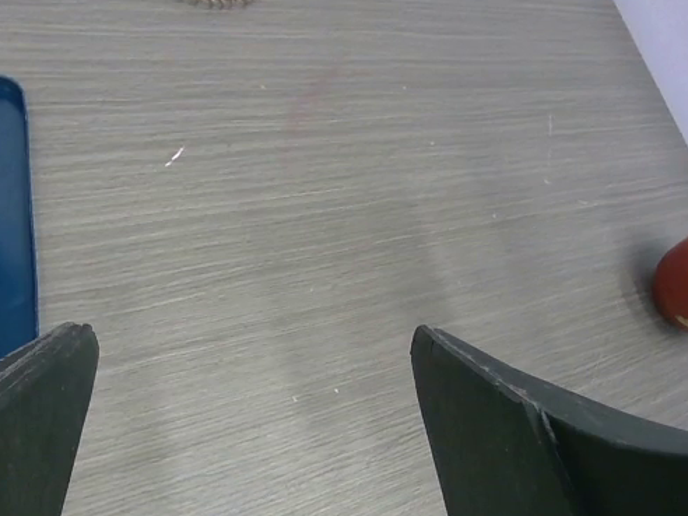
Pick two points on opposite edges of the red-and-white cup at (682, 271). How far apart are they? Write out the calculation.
True span ~ 8.5 cm
Opposite edges: (682, 241), (682, 327)
Apparent span = 327 - 241 = 86 px
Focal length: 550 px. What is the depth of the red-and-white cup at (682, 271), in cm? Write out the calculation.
Distance = focal length * true span / apparent span = 550 * 8.5 / 86 = 54.4 cm
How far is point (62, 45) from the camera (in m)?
0.416
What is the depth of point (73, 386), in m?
0.130
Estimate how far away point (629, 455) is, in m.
0.063
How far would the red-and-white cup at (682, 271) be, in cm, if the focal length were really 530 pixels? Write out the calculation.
Distance = focal length * true span / apparent span = 530 * 8.5 / 86 = 52.4 cm
